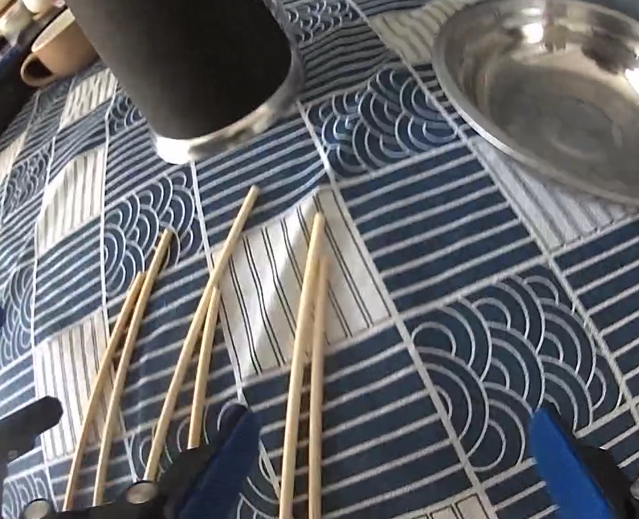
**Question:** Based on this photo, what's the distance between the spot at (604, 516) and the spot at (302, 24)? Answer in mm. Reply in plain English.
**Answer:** Straight-line distance, the spot at (604, 516) to the spot at (302, 24): 347 mm.

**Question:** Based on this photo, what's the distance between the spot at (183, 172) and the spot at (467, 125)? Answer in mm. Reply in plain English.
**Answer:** Straight-line distance, the spot at (183, 172) to the spot at (467, 125): 169 mm.

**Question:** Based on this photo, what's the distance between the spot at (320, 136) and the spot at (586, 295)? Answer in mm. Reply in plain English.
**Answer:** Straight-line distance, the spot at (320, 136) to the spot at (586, 295): 160 mm.

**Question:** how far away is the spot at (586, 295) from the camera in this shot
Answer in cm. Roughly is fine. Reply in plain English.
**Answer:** The distance from the camera to the spot at (586, 295) is 15 cm.

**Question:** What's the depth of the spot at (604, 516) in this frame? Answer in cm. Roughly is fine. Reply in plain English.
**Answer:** From where the picture was taken, the spot at (604, 516) is about 5 cm away.

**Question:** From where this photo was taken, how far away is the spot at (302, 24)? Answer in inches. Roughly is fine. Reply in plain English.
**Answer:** Looking through the camera, the spot at (302, 24) is about 12 in away.

